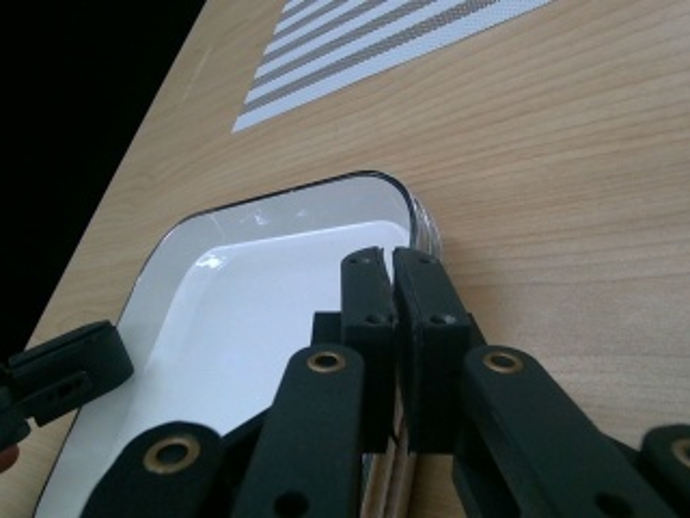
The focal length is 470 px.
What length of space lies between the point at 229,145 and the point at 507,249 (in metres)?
0.212

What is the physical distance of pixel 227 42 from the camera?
40.3 cm

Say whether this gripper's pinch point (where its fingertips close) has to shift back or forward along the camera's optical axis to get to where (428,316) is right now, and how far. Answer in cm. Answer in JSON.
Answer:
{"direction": "back", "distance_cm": 3.8}

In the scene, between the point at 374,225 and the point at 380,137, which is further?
the point at 380,137

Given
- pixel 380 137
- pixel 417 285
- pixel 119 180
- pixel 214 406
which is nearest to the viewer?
pixel 417 285

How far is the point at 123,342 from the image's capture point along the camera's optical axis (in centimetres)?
20.9

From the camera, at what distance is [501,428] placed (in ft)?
0.187

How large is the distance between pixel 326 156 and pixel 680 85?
140 mm

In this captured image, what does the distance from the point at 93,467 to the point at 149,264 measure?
0.087 m

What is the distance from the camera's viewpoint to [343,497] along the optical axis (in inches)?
1.82

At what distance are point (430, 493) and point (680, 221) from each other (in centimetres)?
9.3

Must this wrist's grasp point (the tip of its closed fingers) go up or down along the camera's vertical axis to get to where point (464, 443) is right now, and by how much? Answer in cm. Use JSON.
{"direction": "down", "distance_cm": 2.2}

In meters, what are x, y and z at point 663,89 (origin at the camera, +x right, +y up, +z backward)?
(0.091, 0.049, -0.133)

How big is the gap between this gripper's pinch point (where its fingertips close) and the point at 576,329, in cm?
5.1

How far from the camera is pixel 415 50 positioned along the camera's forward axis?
0.720ft

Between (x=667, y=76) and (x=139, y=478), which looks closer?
(x=139, y=478)

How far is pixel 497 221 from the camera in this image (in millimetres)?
149

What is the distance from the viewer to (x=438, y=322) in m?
0.075

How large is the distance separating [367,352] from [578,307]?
0.241ft

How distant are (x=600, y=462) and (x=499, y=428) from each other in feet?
0.037

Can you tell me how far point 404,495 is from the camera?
9.6cm

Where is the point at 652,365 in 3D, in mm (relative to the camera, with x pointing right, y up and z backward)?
(70, -24, -105)

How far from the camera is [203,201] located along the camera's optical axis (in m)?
0.286

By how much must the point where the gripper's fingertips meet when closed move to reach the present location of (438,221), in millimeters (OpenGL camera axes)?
(23, 20, -52)

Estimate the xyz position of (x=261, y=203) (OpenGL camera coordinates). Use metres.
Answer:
(-0.033, 0.022, -0.187)

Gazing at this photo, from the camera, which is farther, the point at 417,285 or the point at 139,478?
the point at 417,285

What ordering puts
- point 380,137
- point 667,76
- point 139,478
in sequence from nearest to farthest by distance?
point 139,478, point 667,76, point 380,137
